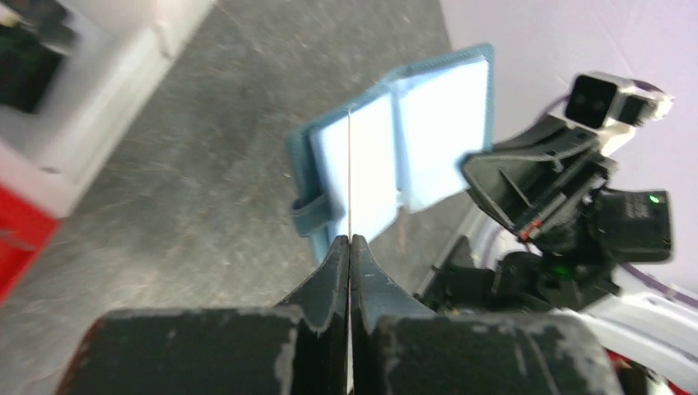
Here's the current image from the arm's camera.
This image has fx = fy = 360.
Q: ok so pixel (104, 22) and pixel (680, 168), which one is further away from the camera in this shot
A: Pixel (680, 168)
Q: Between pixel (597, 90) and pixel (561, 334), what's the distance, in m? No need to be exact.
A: 0.35m
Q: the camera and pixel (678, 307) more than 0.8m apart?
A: Nope
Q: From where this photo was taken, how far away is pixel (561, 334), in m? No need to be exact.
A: 0.03m
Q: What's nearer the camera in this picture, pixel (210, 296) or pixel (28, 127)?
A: Pixel (28, 127)
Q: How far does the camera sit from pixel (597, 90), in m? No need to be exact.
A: 0.30m
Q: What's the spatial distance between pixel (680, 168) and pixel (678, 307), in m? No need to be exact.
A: 0.32m
